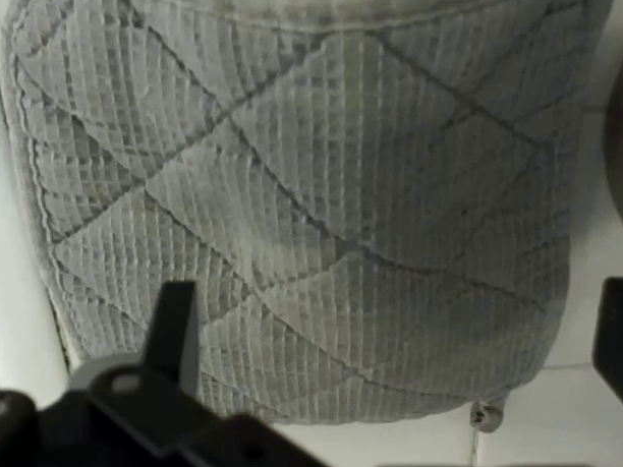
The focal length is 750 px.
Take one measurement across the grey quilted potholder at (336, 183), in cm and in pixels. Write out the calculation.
True size ≈ 16.2 cm
Edges: (26, 192), (571, 177)
Apparent size = √((571 − 26)² + (192 − 177)²) = 545 px
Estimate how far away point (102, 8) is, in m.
0.178
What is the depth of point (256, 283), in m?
0.218
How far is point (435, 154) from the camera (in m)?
0.183
